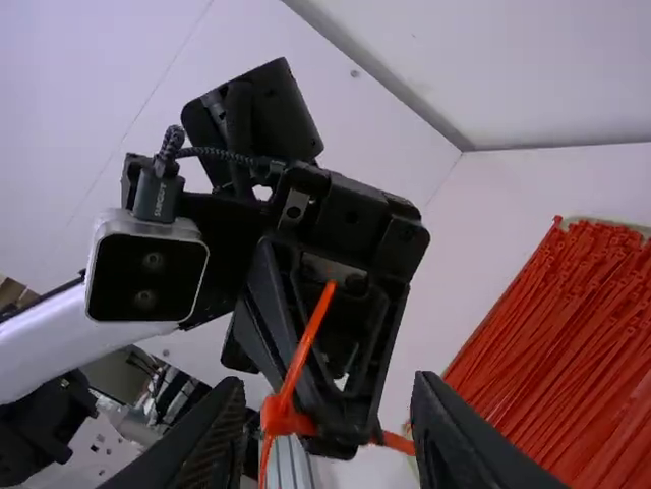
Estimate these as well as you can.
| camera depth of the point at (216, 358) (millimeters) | 902 |
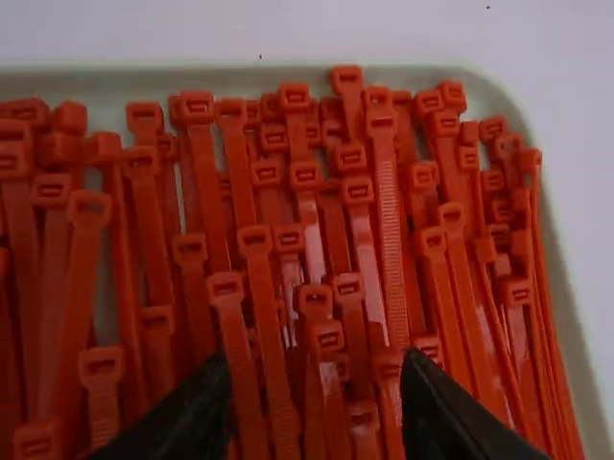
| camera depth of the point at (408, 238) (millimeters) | 117 |
